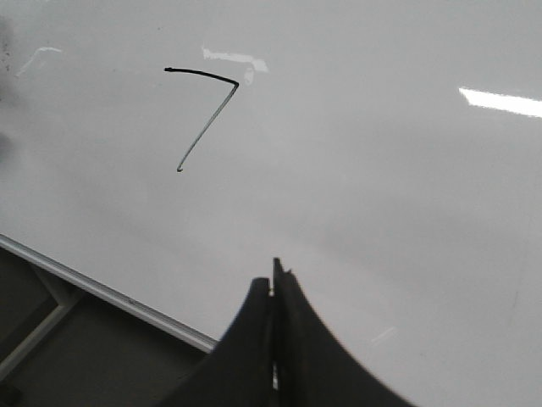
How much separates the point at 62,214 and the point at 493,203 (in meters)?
0.473

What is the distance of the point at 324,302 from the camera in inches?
14.80

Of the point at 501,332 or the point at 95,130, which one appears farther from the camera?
the point at 95,130

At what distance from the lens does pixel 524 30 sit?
28.1 cm

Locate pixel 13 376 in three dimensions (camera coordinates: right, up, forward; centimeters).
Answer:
(-67.6, -48.2, 111.1)

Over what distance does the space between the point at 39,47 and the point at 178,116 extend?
0.206 meters

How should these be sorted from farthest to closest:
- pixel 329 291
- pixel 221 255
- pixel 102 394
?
pixel 102 394, pixel 221 255, pixel 329 291

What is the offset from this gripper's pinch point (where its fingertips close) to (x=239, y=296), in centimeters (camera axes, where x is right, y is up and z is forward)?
(-3.2, -7.1, 30.3)

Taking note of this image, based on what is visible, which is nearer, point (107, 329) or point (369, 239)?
point (369, 239)

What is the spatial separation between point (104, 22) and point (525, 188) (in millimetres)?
422

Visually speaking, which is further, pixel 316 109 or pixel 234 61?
pixel 234 61

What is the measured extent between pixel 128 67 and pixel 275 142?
0.189 m

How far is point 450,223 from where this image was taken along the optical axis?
0.318 m

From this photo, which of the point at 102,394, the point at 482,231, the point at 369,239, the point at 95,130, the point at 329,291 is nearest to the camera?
the point at 482,231

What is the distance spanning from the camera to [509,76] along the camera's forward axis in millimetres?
288

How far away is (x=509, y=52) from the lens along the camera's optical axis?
0.286 m

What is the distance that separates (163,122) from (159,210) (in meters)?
0.094

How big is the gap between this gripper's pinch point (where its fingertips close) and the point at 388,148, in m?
0.242

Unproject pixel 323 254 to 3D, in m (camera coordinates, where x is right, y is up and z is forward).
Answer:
(0.049, -0.054, 0.369)

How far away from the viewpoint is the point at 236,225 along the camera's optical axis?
1.336 feet

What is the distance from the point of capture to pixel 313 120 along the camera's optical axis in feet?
1.166

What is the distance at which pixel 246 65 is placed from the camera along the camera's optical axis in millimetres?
378

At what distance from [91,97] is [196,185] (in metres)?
0.165

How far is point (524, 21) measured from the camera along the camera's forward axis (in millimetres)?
280

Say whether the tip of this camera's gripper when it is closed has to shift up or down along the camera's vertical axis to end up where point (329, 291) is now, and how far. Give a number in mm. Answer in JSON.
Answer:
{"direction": "down", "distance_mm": 55}

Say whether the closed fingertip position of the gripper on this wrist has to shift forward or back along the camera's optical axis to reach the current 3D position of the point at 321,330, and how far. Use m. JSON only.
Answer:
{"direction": "back", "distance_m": 0.032}

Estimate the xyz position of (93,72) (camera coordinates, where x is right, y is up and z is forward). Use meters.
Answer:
(-0.192, 0.133, 0.462)
